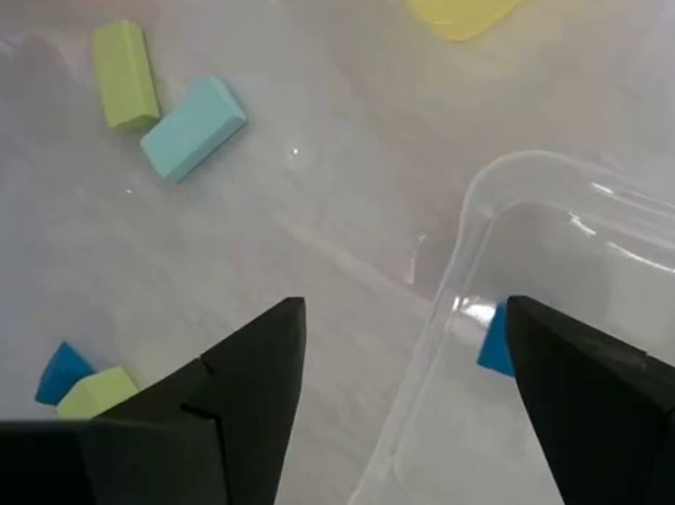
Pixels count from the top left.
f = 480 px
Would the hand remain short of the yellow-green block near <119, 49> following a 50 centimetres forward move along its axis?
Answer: No.
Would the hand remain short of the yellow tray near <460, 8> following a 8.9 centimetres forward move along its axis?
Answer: Yes.
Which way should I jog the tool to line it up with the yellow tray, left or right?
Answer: Right.
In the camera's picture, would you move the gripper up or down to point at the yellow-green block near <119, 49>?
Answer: Up.
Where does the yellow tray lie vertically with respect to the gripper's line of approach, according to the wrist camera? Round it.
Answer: 8 centimetres up.
